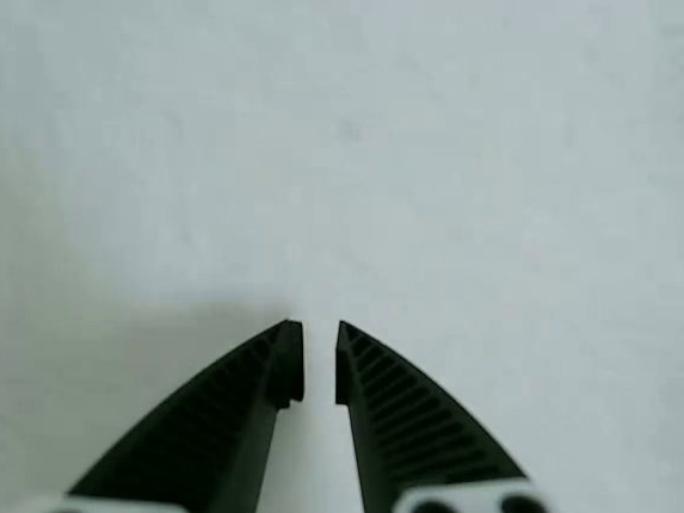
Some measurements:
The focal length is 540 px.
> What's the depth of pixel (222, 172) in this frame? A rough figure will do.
18 centimetres
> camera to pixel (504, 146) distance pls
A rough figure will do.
19 centimetres
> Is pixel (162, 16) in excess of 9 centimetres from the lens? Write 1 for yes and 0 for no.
1
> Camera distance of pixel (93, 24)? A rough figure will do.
19 centimetres
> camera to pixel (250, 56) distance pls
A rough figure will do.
19 centimetres
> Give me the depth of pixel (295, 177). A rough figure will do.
18 centimetres
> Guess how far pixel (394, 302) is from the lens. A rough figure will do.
18 centimetres
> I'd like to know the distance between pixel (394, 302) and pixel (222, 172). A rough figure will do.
7 centimetres
